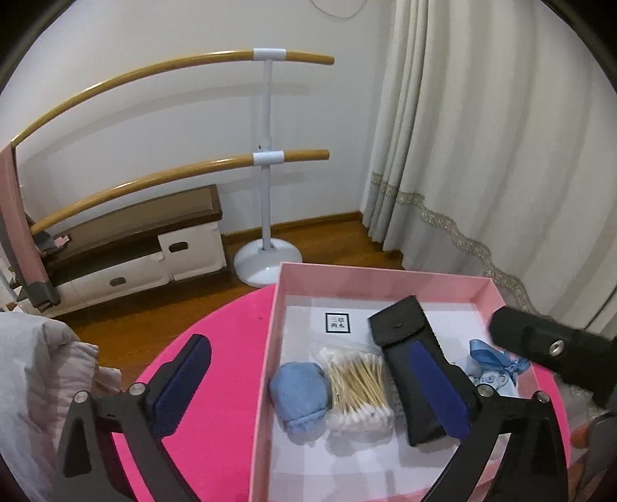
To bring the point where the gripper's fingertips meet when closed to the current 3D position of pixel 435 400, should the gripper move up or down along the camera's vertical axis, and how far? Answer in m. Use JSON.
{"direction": "down", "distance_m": 0.021}

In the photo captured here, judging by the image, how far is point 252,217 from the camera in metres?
1.436

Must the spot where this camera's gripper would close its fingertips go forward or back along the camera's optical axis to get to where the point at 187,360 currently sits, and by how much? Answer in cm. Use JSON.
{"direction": "back", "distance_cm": 4.6}

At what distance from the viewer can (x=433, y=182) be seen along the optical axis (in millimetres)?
1035

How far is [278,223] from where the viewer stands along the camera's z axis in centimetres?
157.6

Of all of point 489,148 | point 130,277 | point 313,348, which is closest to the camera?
point 313,348

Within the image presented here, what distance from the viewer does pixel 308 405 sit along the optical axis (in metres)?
0.187

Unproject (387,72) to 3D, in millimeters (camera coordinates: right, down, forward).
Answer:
(445, -1123, 1009)

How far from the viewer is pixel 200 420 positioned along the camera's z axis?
192mm

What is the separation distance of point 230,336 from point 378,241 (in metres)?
1.432

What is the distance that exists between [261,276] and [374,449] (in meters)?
1.145

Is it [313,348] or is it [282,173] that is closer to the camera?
[313,348]

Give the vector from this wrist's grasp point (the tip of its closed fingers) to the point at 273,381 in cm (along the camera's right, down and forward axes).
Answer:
(-3.3, 6.8, 7.4)

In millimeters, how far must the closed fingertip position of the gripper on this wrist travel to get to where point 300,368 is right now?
101

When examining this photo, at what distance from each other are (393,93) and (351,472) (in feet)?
4.746

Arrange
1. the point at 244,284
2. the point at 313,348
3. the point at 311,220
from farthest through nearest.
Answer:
the point at 311,220, the point at 244,284, the point at 313,348

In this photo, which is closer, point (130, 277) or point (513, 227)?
point (513, 227)

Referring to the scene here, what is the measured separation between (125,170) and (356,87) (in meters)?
1.319

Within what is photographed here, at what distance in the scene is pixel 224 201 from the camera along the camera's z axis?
1285 millimetres

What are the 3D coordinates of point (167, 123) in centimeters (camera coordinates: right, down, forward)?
(-67.3, -68.1, 85.6)

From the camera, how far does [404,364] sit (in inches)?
8.39

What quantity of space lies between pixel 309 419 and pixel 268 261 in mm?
1162

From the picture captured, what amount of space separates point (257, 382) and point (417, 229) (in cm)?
121.2

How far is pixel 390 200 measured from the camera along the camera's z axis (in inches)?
52.09

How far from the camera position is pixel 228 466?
0.162m

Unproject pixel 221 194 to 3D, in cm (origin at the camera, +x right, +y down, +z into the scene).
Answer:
(-48.9, -40.7, 124.5)
